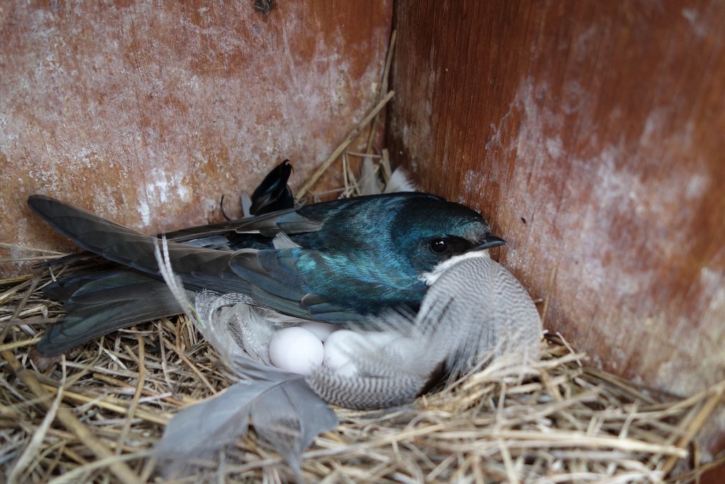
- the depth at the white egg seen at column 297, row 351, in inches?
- About 9.2 in from the camera.
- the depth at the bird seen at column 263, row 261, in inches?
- About 9.8 in from the camera.
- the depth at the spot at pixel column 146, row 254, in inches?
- About 9.5 in from the camera.
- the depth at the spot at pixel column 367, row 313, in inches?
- About 9.6 in from the camera.
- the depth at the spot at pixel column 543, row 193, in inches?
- About 9.0 in from the camera.
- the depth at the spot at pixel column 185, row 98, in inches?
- About 10.5 in from the camera.
